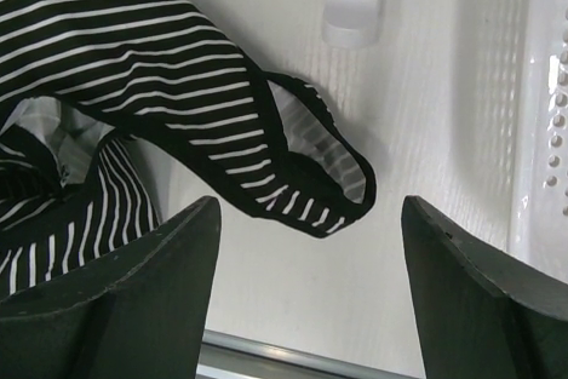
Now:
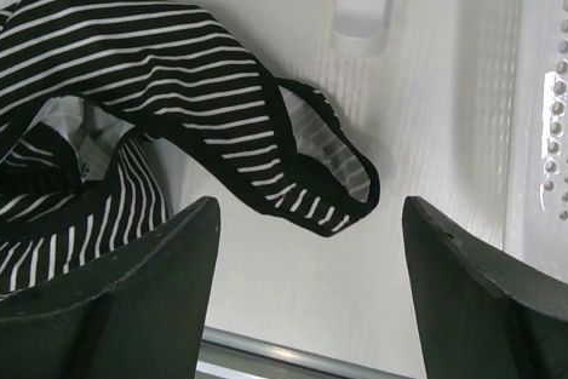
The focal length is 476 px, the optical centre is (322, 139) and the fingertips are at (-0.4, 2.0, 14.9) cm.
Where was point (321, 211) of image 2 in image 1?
[315, 212]
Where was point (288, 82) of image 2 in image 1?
[278, 77]
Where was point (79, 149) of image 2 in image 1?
[58, 151]
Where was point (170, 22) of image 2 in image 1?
[150, 14]
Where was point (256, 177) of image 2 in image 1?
[245, 179]
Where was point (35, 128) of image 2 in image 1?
[9, 131]
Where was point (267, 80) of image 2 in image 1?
[255, 75]
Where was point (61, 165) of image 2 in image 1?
[40, 167]
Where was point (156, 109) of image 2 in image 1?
[137, 109]
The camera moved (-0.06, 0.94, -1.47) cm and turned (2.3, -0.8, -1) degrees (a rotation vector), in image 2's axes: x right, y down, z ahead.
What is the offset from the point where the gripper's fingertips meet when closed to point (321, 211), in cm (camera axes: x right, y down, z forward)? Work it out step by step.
Same point in image 1: (315, 212)
Lens distortion: small
Without the rotation = (315, 212) rotated by (-2.3, 0.8, 1) degrees = (320, 232)
Parallax in y = 232 - 211 = 21 px
Pixels from centre = 232 - 139 = 93 px
Depth = (focal length · move down - pixels from centre · move ahead) / parallax = (476 · 0.94 - 93 · (-1.47)) / 21 = (447.44 - (-136.71)) / 21 = 584.15 / 21 = 27.8 cm
Right of the camera = (x - centre x) · depth / focal length = (321 - 322) · 27.8 / 476 = -0.1 cm
Down from the camera = (y - centre y) · depth / focal length = (211 - 139) · 27.8 / 476 = 4.2 cm
From the fingertips = (right, down, depth) - fingertips = (-0.1, 4.2, 27.8) - (-0.4, 2.0, 14.9) = (0.3, 2.2, 12.9) cm
Between the fingers? no
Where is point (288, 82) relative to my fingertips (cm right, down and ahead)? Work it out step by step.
Same point in image 1: (278, 77)
Lens distortion: small, but the shift is too small to rely on once the turn is undone
Depth by eye ≈ 29.9 cm
Right of the camera = (x - centre x) · depth / focal length = (288 - 322) · 29.9 / 476 = -2.1 cm
Down from the camera = (y - centre y) · depth / focal length = (82 - 139) · 29.9 / 476 = -3.6 cm
From the fingertips = (right, down, depth) - fingertips = (-2.1, -3.6, 29.9) - (-0.4, 2.0, 14.9) = (-1.7, -5.6, 15.0) cm
Between the fingers? no
